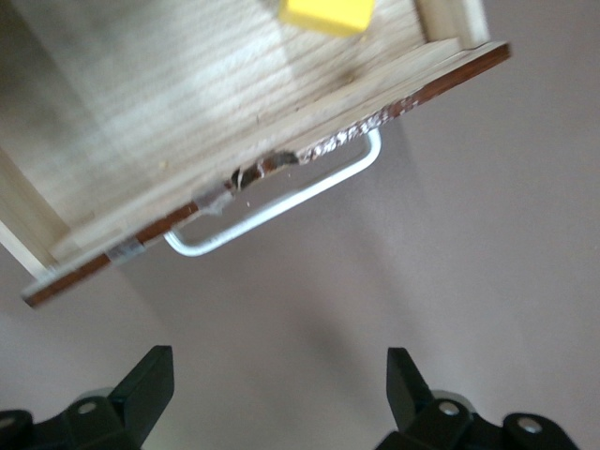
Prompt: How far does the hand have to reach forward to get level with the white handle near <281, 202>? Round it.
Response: 0.10 m

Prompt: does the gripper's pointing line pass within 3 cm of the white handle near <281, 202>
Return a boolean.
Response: False

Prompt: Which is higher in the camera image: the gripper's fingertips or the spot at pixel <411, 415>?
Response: The gripper's fingertips

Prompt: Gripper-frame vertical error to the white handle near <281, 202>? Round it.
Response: Up: 0.07 m

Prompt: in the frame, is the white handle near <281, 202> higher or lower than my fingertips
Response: Higher

